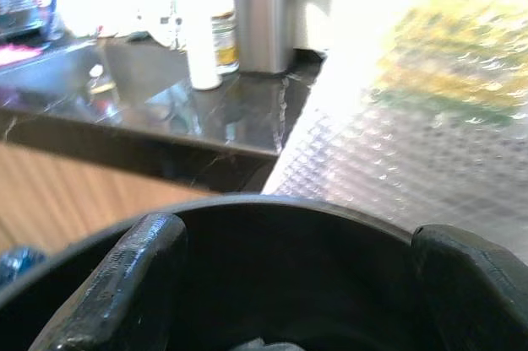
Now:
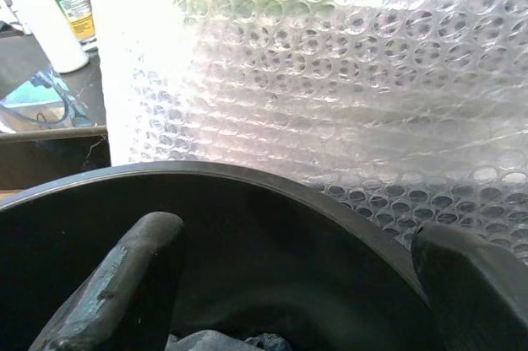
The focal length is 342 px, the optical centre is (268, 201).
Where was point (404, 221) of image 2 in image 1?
hidden
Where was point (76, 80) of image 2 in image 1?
[209, 98]
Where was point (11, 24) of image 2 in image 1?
[155, 37]
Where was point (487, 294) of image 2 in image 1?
on the gripper
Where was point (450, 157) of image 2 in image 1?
out of view
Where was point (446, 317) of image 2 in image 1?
on the gripper
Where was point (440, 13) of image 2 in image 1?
out of view
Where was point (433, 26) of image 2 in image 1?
out of view
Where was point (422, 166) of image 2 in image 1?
out of view
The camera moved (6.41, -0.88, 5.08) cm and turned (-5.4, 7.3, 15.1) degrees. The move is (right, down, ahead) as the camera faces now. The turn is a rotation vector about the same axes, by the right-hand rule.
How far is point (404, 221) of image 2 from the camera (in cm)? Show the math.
Match in image 1: hidden, so can't triangulate
Estimated depth ≈ 18.0 cm
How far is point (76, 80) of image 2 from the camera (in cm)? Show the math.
Match in image 1: (209, 98)
Lens distortion: small
Without the rotation = (209, 98) rotated by (5.4, -7.3, -15.1) degrees = (129, 84)
Parallax in x = 129 - 76 = 53 px
Pixels from centre = 129 - 268 = -139 px
Depth = (focal length · move right - pixels from centre · move ahead) / parallax = (342 · 6.41 - (-139) · 5.08) / 53 = (2192.22 - (-706.12)) / 53 = 2898.34 / 53 = 54.7 cm
